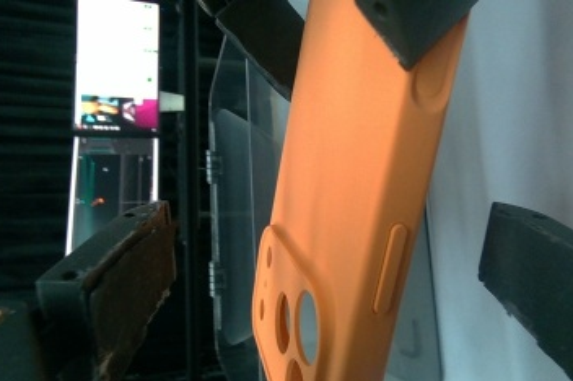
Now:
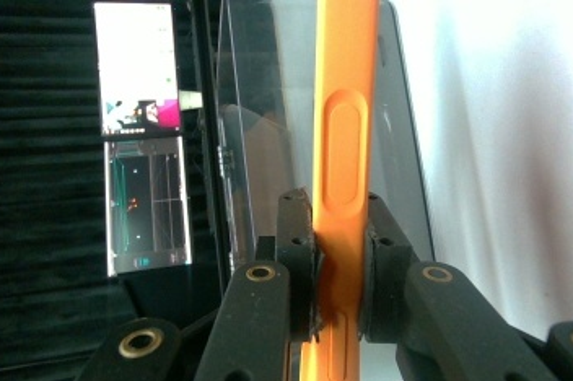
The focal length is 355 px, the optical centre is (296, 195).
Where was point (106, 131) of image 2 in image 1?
[78, 125]
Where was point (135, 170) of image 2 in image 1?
[106, 168]
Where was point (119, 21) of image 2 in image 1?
[104, 16]
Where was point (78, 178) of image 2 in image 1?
[41, 171]
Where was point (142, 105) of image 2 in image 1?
[119, 102]
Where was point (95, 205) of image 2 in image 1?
[57, 202]
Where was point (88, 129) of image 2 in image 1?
[58, 121]
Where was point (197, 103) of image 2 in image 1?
[178, 106]
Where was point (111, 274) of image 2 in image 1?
hidden
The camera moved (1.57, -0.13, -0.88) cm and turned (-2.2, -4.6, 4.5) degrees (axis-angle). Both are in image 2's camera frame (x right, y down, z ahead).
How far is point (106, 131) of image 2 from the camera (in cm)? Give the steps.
Same point in image 1: (78, 125)
Lens distortion: small
With the camera's turn undone = (78, 125) rotated by (2.2, 4.6, -4.5) degrees = (109, 130)
Disparity in x = 109 - 106 = 3 px, too small to triangulate
Estimated depth ≈ 174.3 cm
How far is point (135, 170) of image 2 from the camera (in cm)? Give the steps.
Same point in image 1: (106, 168)
Lens distortion: small
With the camera's turn undone = (106, 168) rotated by (2.2, 4.6, -4.5) degrees = (139, 169)
Disparity in x = 139 - 135 = 4 px, too small to triangulate
Estimated depth ≈ 176.1 cm
